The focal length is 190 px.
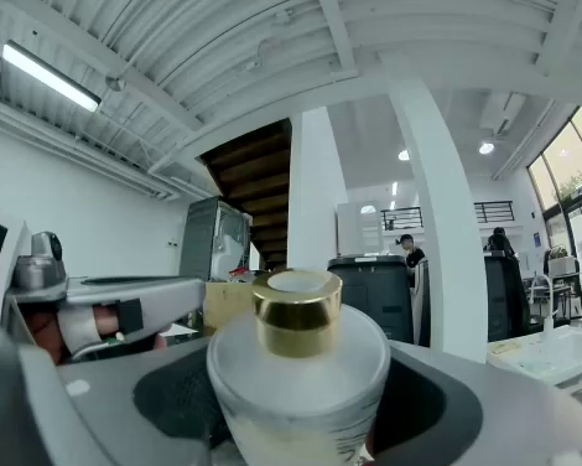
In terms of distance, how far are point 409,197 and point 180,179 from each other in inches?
238.82

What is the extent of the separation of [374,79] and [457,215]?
1211 mm

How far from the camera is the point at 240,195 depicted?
8.484 feet

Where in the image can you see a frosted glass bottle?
(297, 391)

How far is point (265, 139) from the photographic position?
198.8cm

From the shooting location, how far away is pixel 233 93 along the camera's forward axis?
5.270 ft

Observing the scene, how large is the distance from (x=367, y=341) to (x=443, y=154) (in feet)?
3.66

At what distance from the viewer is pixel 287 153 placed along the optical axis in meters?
2.11

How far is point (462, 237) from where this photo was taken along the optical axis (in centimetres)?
64.5

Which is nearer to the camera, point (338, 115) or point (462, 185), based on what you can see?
point (462, 185)

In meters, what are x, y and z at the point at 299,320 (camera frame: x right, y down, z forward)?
(0.002, 0.026, 0.052)

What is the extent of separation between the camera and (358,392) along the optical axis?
4.5cm

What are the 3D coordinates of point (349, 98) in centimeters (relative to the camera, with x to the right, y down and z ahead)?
(47.3, -113.5, 137.5)

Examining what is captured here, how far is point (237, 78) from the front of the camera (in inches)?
57.57

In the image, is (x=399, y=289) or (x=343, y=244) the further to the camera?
(x=343, y=244)

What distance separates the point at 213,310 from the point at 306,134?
1.59 meters

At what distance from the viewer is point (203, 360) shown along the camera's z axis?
0.199 ft
